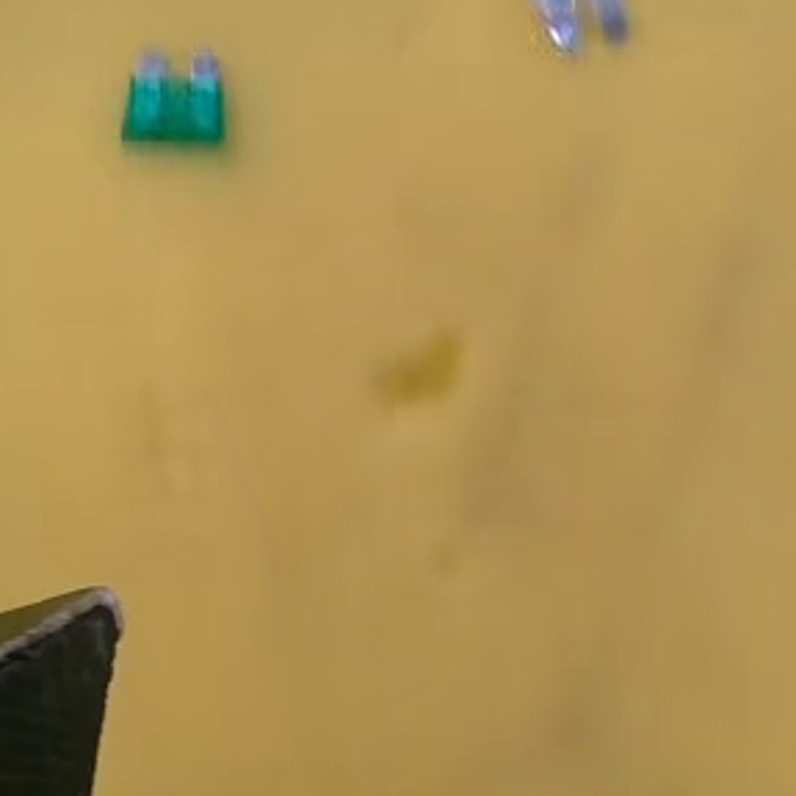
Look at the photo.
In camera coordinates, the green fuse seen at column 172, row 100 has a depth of 8 inches.
